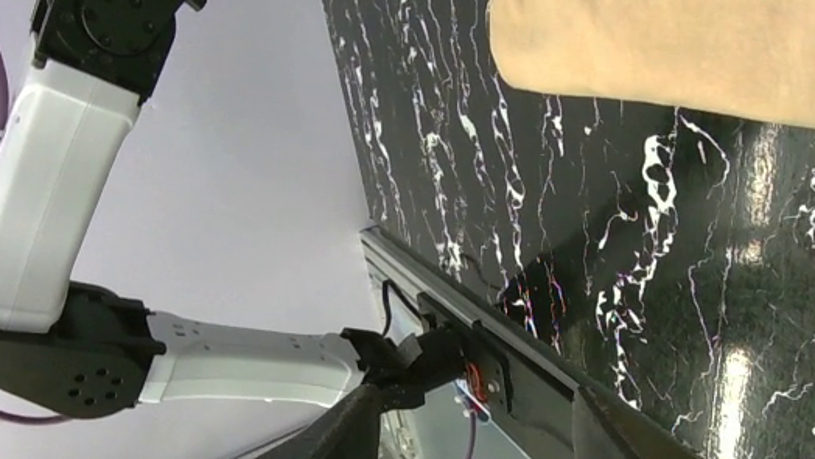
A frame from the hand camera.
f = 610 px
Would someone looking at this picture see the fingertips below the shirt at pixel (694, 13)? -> Yes.
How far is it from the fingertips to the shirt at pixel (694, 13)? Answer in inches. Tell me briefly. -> Distance from the fingertips to the shirt: 8.3 inches.
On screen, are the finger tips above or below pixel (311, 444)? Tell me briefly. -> The finger tips appear above pixel (311, 444) in the image.
